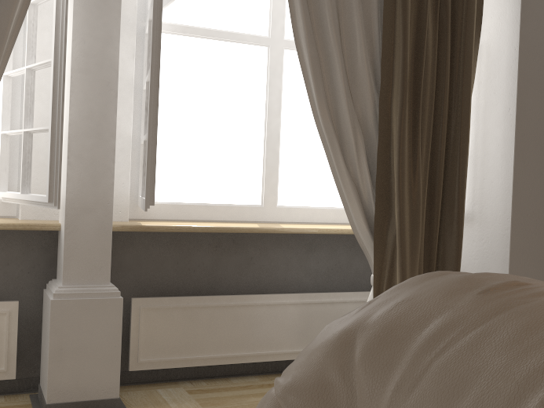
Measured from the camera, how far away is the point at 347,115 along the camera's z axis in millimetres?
3053

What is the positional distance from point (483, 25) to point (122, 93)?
1.83 meters

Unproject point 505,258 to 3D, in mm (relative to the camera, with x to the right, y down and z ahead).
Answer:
(1105, 258, 3272)

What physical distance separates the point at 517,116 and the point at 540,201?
43 centimetres

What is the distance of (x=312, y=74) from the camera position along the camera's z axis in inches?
118

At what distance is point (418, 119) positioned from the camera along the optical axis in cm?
310

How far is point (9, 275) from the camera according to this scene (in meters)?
3.23

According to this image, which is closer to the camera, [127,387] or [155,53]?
[155,53]

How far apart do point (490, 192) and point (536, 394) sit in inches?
114

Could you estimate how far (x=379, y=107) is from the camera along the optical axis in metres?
3.08

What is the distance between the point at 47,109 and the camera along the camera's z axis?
3268 mm

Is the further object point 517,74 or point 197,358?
point 197,358

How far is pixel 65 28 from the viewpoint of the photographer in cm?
275

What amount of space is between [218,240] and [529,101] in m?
1.68

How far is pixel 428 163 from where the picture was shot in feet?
10.5

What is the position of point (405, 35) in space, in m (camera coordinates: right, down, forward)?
(0.59, -0.74, 3.04)

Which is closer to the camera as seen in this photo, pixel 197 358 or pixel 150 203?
pixel 150 203

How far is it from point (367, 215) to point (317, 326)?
86 centimetres

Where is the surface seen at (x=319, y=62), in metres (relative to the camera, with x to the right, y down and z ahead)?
(0.20, -0.61, 3.01)

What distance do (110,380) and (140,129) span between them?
1.26 m

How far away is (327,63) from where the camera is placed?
10.1 ft

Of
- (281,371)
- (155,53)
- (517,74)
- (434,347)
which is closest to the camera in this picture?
(434,347)

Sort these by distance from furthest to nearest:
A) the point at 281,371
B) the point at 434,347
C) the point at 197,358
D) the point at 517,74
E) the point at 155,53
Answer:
1. the point at 281,371
2. the point at 197,358
3. the point at 517,74
4. the point at 155,53
5. the point at 434,347
